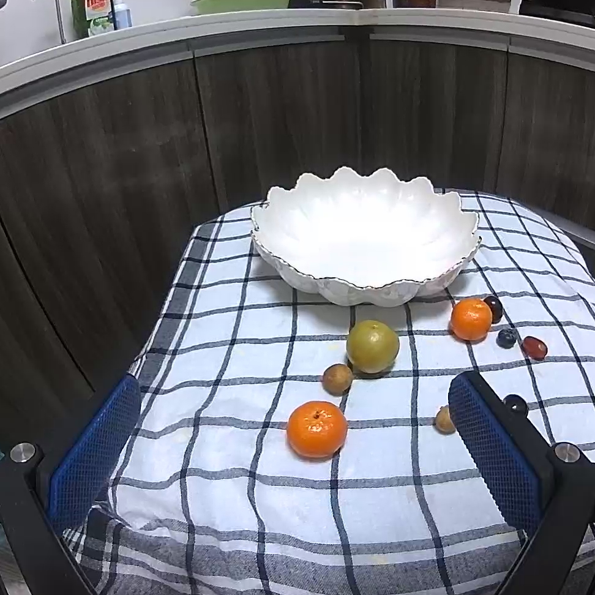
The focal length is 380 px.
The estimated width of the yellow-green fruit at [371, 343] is 4.6 centimeters.
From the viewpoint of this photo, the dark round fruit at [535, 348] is 31.1 centimeters away.
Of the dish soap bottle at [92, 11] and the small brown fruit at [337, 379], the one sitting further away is the dish soap bottle.
